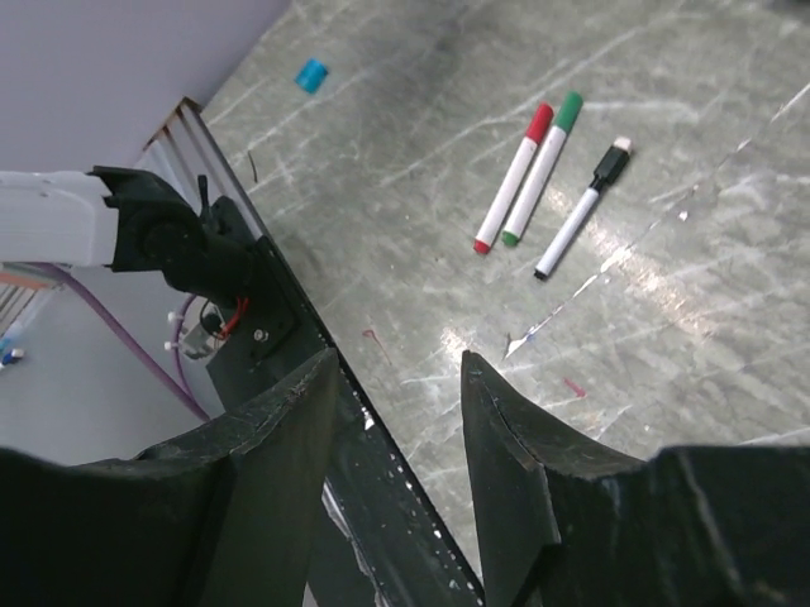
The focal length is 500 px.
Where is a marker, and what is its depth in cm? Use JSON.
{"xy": [535, 132], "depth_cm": 37.5}
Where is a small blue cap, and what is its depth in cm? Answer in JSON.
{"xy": [313, 72], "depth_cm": 51.9}
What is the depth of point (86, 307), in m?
0.643
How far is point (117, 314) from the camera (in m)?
0.605
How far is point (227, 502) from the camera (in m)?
0.065
